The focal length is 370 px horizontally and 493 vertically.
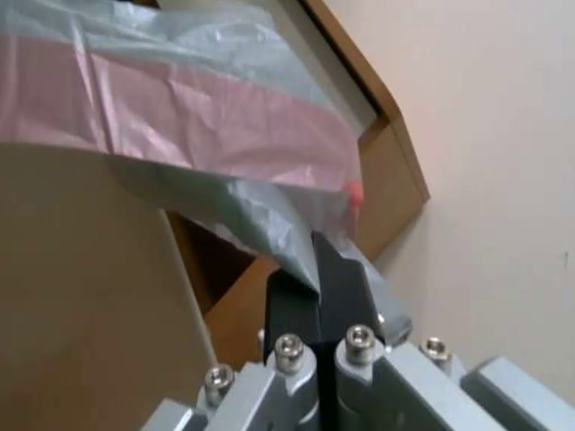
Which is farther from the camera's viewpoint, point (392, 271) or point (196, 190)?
point (392, 271)

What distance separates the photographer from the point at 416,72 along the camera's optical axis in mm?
675

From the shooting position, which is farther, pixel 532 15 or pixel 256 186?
pixel 532 15

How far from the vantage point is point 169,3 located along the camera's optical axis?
1.679 feet

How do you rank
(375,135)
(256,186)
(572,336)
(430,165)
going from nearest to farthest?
1. (256,186)
2. (375,135)
3. (572,336)
4. (430,165)

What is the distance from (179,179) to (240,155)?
19mm

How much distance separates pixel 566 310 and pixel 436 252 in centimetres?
18.8

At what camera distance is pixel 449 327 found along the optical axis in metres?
0.599

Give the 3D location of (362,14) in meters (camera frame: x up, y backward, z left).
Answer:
(0.305, -0.737, -0.151)

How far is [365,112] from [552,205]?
0.386m

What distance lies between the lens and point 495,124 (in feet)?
1.989

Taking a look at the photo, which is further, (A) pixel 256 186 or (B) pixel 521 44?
(B) pixel 521 44

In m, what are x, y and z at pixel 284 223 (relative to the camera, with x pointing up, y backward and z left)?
(-0.002, -0.110, 0.001)

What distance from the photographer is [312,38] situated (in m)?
0.399

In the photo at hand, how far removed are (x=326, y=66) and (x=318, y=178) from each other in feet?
0.974

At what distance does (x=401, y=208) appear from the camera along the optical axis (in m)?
0.560

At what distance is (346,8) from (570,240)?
50.6 centimetres

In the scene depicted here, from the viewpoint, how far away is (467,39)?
64.3cm

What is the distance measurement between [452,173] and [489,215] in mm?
79

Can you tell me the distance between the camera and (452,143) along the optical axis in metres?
0.633

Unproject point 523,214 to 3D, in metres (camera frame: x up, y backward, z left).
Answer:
(0.001, -0.573, -0.369)

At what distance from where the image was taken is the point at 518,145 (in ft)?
1.929

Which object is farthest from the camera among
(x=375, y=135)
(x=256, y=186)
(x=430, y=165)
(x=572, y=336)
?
(x=430, y=165)
